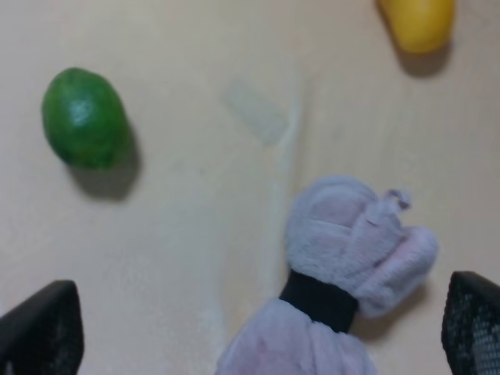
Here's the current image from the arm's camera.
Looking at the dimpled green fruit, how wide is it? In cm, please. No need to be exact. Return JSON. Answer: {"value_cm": 6}
